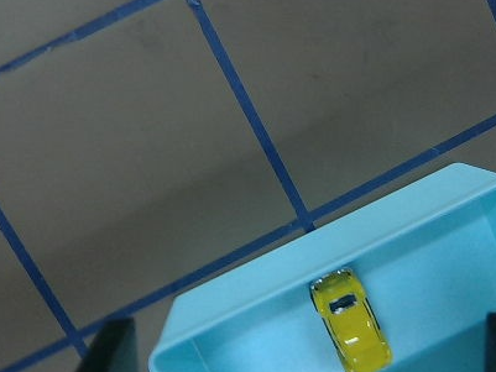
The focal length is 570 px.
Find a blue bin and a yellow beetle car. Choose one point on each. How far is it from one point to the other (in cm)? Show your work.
Blue bin: at (455, 247), depth ≈ 54.2 cm
Yellow beetle car: at (340, 300), depth ≈ 50.6 cm
Offset in the image plane ≈ 12.0 cm
Depth offset = 54.2 − 50.6 = 3.6 cm
Distance = √(offset in the image plane² + depth offset²) = √(12.0² + 3.6²) = 12.5 cm
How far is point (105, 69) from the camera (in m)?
0.49
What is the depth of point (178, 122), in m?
0.51
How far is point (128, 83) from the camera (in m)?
0.50
